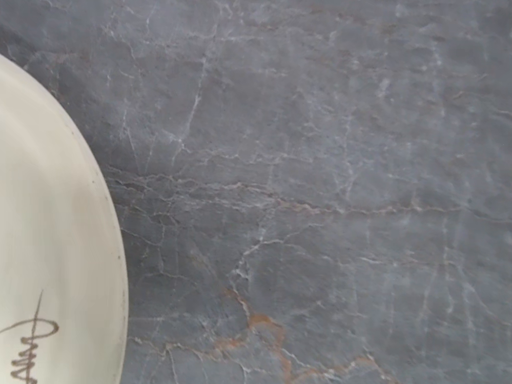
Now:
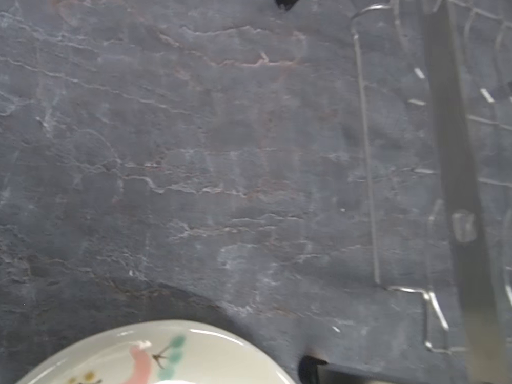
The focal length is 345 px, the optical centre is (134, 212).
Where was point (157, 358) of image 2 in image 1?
moved
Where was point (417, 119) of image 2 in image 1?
out of view
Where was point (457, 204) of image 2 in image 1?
out of view
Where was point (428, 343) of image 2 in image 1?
out of view
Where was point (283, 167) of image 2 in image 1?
out of view
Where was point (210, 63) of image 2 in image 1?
out of view
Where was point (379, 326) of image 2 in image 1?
out of view
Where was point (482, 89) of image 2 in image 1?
out of view
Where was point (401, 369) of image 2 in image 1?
out of view
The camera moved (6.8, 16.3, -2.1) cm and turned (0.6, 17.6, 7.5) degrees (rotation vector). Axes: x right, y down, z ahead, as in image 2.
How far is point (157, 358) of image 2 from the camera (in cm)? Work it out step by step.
Same point in image 1: it moved, so can't triangulate
Depth by eye ≈ 15.2 cm
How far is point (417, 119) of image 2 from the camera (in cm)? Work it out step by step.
Same point in image 1: out of view, so can't triangulate
Depth by eye ≈ 27.1 cm
